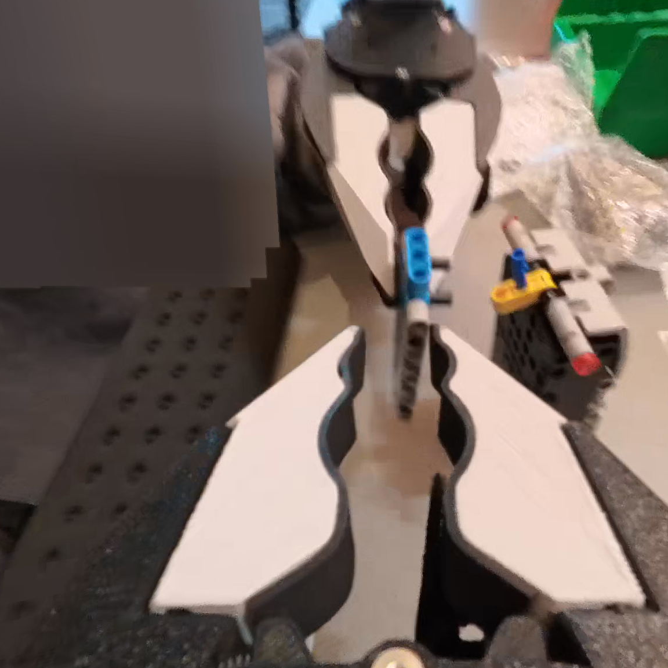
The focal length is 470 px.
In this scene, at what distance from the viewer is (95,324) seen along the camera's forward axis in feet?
1.092

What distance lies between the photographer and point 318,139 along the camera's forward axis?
0.210 metres

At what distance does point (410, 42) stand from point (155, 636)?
0.829 ft

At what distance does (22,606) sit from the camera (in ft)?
0.700

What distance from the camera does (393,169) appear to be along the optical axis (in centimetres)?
26.1

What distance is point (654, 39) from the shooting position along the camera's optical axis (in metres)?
0.326

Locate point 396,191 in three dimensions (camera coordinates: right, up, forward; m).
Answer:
(0.039, 0.080, 0.273)

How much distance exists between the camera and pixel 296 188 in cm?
36.1

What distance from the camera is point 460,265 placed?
1.134ft

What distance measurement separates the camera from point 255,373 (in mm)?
290

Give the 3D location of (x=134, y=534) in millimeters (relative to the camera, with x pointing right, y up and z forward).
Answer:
(-30, -31, 75)

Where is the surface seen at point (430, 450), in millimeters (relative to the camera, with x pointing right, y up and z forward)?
(56, -65, 248)

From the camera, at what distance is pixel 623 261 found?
0.290m
